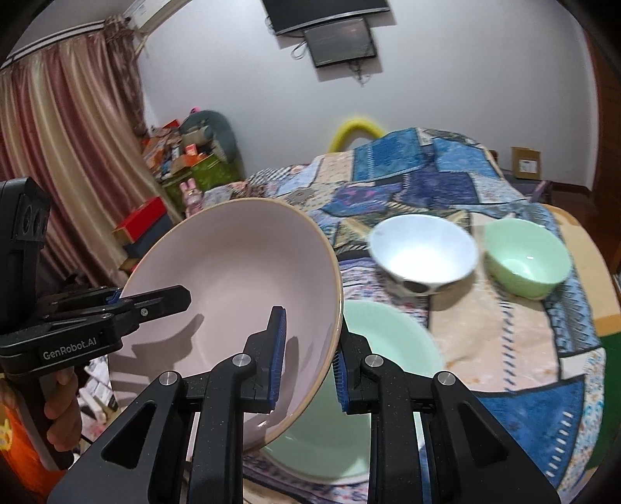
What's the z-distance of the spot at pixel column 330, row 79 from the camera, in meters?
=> 1.21
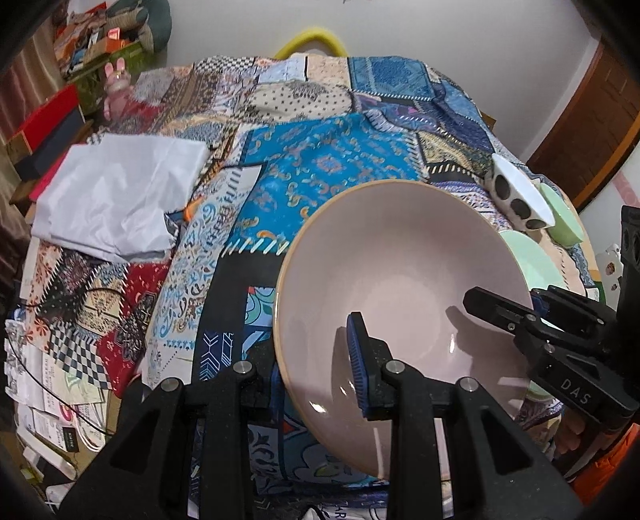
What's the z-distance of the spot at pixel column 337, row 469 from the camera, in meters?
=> 0.12
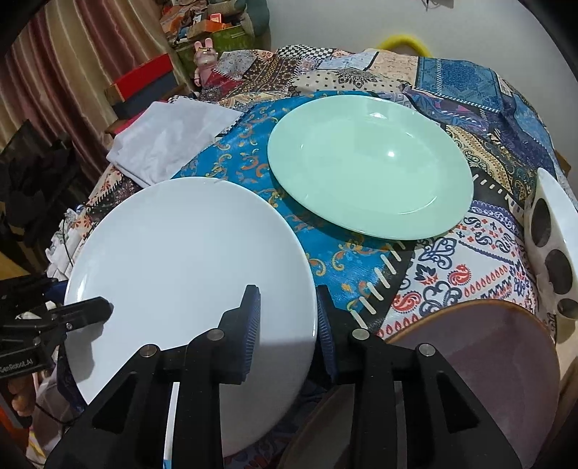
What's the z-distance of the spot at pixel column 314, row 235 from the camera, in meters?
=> 0.14
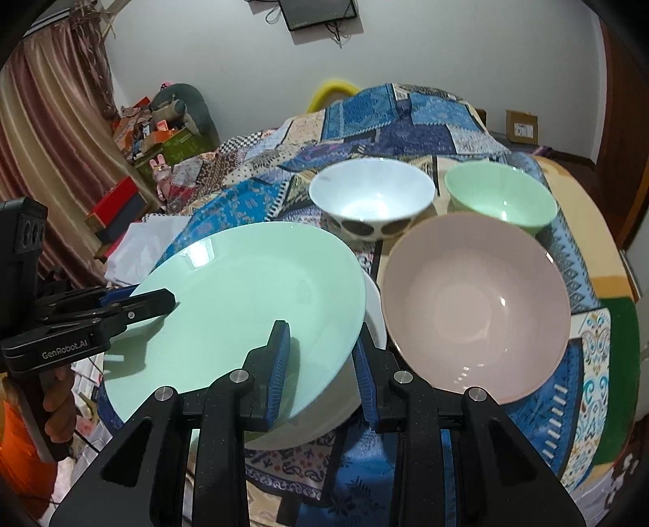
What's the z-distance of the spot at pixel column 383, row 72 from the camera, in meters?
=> 1.11
